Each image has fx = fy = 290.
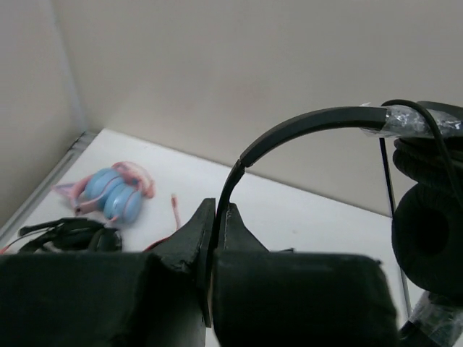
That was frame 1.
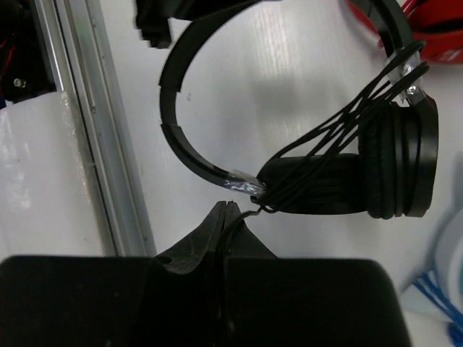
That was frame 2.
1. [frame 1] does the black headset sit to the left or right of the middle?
right
